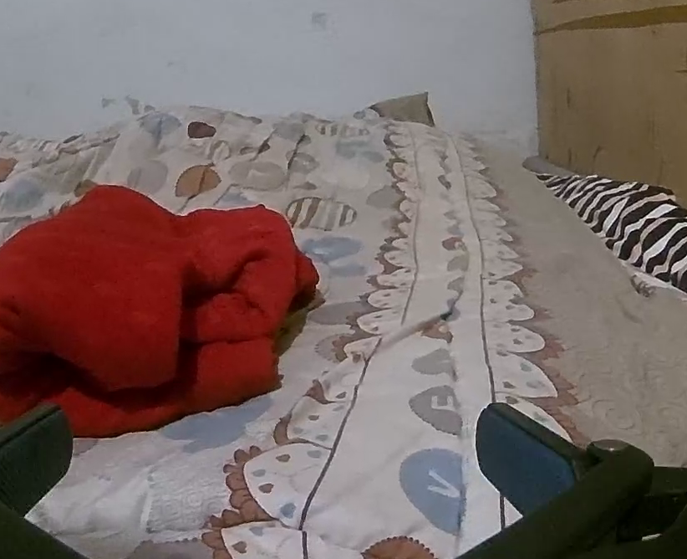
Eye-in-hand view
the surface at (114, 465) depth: 11.4 in
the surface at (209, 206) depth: 27.7 in
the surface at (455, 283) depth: 19.2 in
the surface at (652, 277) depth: 22.5 in
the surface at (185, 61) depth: 62.5 in
